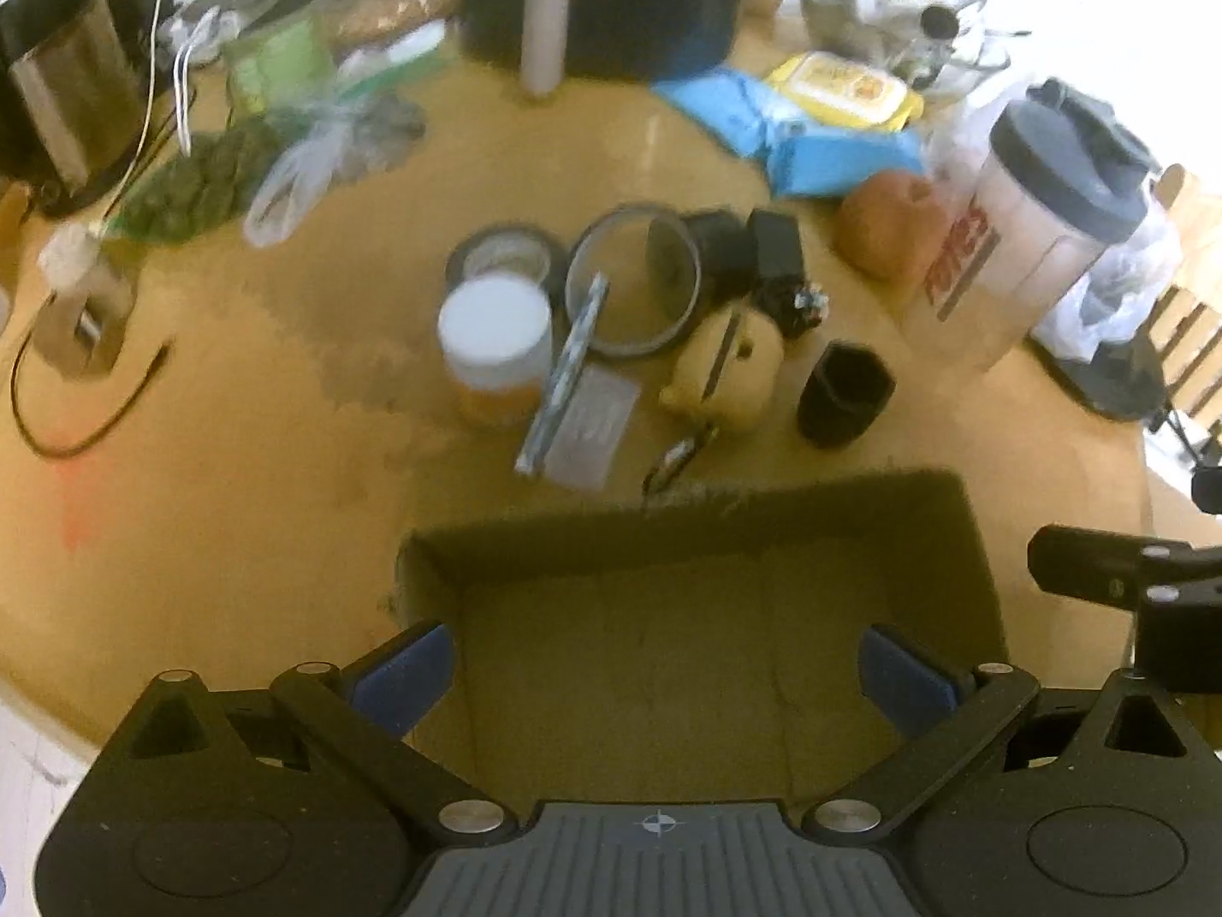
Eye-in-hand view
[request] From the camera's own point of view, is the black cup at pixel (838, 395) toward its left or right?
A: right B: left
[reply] A
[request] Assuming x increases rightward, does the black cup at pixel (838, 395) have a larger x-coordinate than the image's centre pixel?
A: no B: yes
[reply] B
